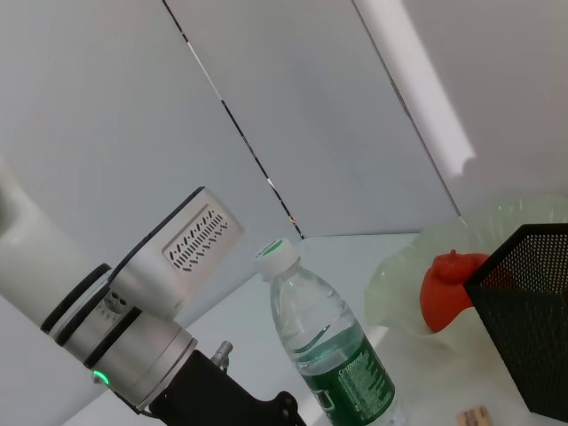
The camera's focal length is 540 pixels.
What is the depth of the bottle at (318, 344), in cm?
40.7
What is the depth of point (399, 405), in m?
0.428
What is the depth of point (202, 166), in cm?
95.1
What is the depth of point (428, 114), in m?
0.630
